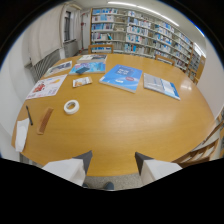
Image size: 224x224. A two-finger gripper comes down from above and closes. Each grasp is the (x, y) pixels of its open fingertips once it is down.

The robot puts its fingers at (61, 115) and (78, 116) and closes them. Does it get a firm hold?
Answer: No

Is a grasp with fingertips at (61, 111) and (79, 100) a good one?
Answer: Yes

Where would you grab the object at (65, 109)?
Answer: [[62, 112], [80, 103]]

